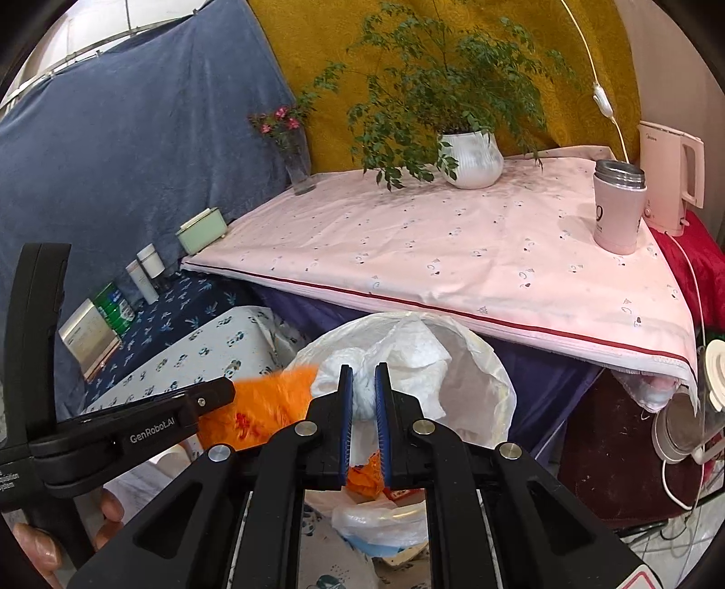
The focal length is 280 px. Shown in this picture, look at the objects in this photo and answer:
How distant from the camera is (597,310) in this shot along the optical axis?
0.700 ft

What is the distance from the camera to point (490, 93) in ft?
1.28

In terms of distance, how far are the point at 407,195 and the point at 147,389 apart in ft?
2.38

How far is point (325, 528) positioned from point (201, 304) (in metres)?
0.79

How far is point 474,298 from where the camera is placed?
294 mm

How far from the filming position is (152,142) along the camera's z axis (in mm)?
719

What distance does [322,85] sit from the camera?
468mm

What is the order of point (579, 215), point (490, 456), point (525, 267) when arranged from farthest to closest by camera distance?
point (579, 215) → point (525, 267) → point (490, 456)

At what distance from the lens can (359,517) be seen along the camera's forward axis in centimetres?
17.1

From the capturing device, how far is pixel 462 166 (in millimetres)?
537

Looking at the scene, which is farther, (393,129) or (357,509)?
(393,129)

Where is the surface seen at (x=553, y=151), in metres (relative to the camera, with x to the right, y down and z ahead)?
(0.534, -0.434, 0.575)

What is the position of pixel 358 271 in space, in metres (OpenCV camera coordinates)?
(-0.009, -0.049, 0.405)

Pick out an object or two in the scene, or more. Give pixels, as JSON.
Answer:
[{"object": "crumpled white tissue", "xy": [362, 389]}]

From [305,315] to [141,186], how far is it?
2.781 feet

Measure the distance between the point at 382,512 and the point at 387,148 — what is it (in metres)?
0.65

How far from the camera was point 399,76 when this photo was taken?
1.834 ft

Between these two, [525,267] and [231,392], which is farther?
[525,267]
